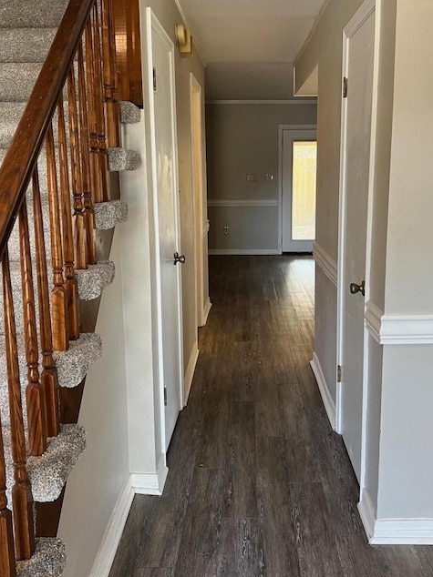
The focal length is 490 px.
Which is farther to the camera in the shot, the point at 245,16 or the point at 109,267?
the point at 245,16

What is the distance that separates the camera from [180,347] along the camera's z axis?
283 centimetres

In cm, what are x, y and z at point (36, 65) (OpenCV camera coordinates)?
(-78, -96, 210)

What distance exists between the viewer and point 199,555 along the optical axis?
187 centimetres

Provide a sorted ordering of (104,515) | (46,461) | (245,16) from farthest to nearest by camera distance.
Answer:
1. (245,16)
2. (104,515)
3. (46,461)

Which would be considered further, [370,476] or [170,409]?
[170,409]

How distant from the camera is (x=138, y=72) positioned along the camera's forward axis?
1.75m

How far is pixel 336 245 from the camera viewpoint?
2507 mm

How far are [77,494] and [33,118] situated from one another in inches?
44.2

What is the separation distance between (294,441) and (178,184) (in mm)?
1533

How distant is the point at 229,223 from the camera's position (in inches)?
293

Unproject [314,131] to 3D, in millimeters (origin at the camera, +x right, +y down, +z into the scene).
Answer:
(1459, -2353, 7079)

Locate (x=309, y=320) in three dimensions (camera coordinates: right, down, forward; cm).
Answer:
(84, 29, 439)

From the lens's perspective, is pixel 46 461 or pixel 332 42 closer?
pixel 46 461

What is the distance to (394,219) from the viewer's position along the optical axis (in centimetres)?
161

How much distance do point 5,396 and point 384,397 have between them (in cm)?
123

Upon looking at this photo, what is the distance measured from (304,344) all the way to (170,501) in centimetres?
196

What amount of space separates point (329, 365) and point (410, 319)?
122cm

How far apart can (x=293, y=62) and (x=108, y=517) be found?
3.81 metres

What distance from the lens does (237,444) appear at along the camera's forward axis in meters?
2.56

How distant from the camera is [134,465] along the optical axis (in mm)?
2238

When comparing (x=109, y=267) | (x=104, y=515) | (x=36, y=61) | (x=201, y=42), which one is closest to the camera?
(x=109, y=267)

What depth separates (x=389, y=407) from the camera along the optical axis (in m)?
1.75
